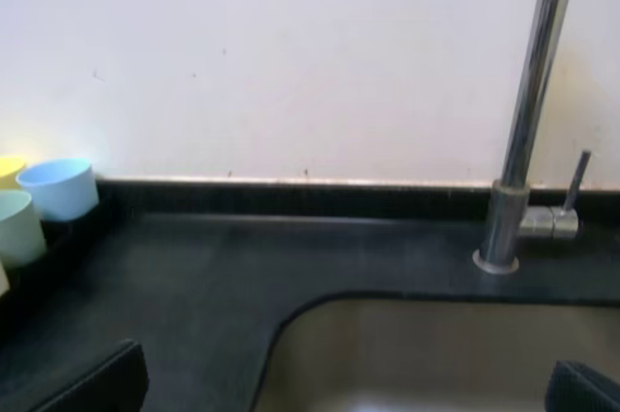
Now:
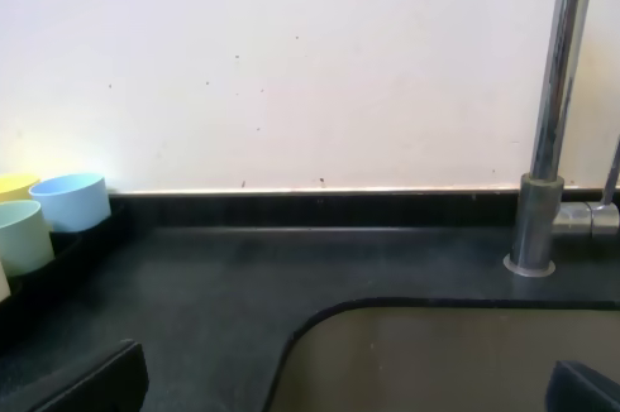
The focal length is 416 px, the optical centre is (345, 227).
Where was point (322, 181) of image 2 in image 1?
[306, 173]
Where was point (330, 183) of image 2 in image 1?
[314, 176]
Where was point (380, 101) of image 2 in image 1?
[364, 100]
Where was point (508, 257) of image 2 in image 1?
[477, 253]
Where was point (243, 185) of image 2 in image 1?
[230, 174]
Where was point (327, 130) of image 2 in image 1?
[312, 126]
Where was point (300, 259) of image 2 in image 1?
[285, 250]
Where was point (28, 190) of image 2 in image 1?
[15, 177]
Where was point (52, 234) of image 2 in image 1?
[43, 223]
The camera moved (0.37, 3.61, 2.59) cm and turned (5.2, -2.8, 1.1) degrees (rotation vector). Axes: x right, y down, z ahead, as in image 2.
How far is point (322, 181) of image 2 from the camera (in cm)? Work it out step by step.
Same point in image 1: (306, 173)
Lens distortion: small
Corrected for the turn = (306, 173) rotated by (-5.2, 2.8, -1.1) degrees = (326, 212)
Shift in y = 212 - 181 = 31 px
Pixels from centre = 212 - 227 = -15 px
Depth = (focal length · move down - pixels from centre · move ahead) / shift = (416 · 3.61 - (-15) · 2.59) / 31 = (1501.76 - (-38.85)) / 31 = 1540.61 / 31 = 49.7 cm
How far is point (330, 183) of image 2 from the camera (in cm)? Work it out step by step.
Same point in image 1: (314, 176)
Lens distortion: small
Corrected for the turn = (314, 176) rotated by (-5.2, 2.8, -1.1) degrees = (334, 214)
Shift in y = 214 - 183 = 31 px
Pixels from centre = 214 - 227 = -13 px
Depth = (focal length · move down - pixels from centre · move ahead) / shift = (416 · 3.61 - (-13) · 2.59) / 31 = (1501.76 - (-33.67)) / 31 = 1535.43 / 31 = 49.5 cm
